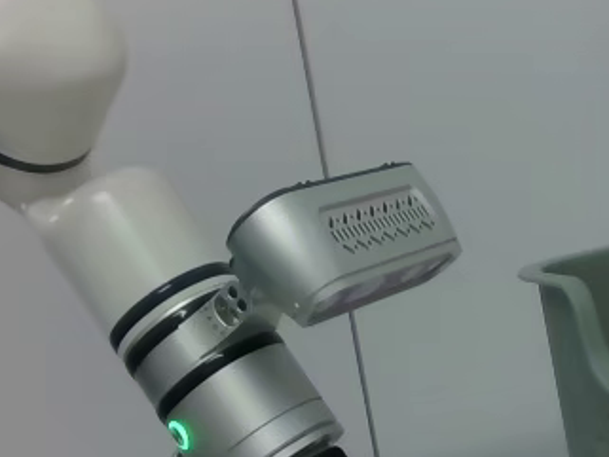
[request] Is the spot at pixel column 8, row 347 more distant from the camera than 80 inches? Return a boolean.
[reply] False
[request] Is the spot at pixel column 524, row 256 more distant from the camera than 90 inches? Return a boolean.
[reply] False
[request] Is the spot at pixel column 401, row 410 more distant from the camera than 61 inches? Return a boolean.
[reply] False
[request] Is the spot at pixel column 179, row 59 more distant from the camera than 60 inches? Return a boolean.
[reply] False
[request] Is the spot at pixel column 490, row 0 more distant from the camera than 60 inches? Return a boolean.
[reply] False
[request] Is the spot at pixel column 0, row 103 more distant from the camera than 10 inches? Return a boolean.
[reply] True
